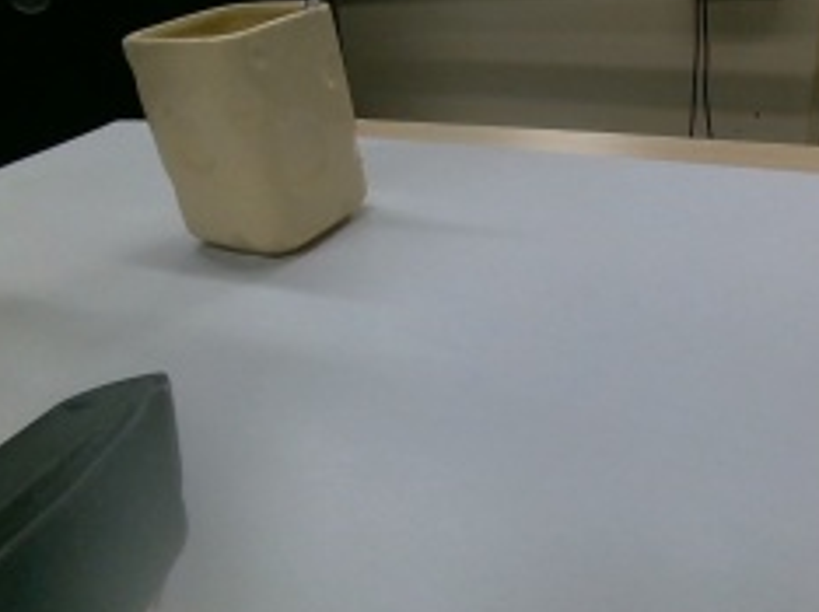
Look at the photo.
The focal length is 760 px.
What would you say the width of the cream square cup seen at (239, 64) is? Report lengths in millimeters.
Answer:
95 mm
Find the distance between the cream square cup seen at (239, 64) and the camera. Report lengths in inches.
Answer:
13.1 in
